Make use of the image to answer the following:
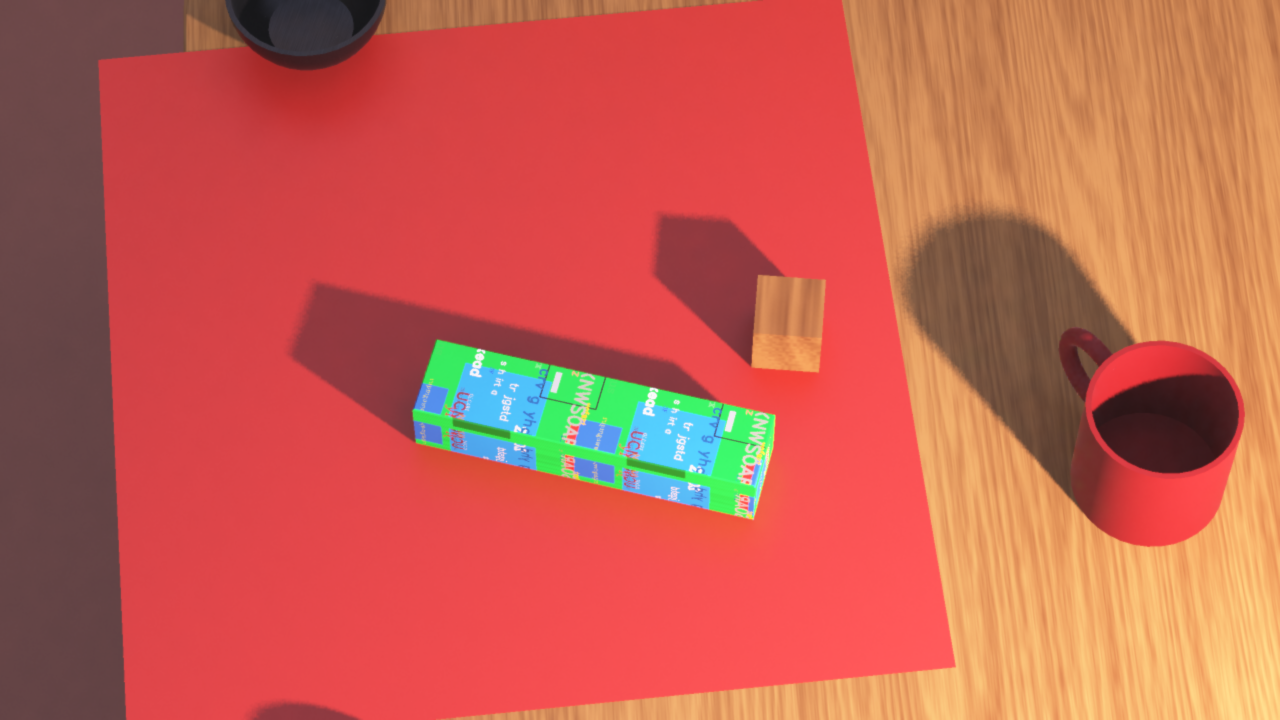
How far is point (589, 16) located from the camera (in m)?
2.050

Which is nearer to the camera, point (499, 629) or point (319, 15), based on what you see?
point (499, 629)

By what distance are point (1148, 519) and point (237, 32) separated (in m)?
0.576

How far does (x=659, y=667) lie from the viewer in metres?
1.843

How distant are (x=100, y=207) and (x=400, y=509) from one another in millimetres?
1076

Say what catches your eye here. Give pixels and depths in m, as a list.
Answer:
- mug [1151, 437]: 1.907 m
- cube [788, 323]: 1.904 m

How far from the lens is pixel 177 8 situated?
2.999 m

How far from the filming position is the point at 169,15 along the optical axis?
2.995 meters

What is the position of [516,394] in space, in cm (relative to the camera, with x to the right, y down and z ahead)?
(-6.5, 1.8, 188.2)

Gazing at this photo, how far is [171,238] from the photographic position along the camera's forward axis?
1.974 m

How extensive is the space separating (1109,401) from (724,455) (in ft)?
0.681

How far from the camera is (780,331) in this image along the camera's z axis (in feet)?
6.240

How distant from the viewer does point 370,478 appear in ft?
6.229

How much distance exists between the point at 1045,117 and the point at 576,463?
0.350m

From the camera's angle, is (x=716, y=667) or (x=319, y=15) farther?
(x=319, y=15)

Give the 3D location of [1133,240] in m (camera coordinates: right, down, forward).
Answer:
(0.272, -0.066, 1.974)

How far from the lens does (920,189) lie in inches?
78.38
